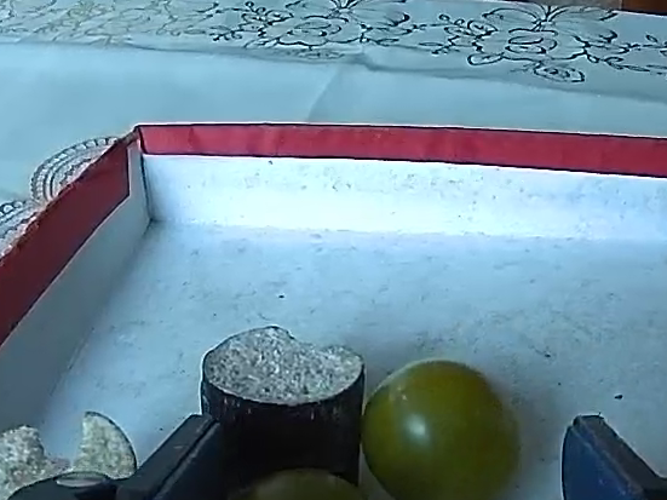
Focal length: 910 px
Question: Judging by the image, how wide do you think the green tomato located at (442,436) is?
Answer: 1.3 in

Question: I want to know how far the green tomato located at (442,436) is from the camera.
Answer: 6.8 in

